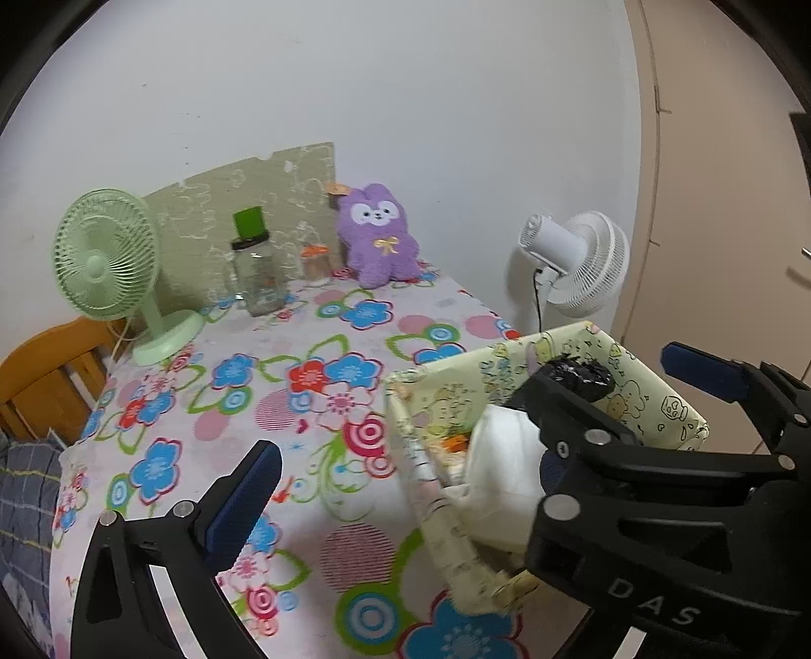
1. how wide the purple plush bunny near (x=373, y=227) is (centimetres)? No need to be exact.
about 12 cm
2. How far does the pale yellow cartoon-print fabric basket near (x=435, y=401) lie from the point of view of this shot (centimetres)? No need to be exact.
about 22 cm
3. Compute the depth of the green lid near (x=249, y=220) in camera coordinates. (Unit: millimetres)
about 425 mm
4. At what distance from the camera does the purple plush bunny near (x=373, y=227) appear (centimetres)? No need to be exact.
about 53 cm
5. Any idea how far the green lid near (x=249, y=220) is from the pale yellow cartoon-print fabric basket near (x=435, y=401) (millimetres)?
about 425 mm
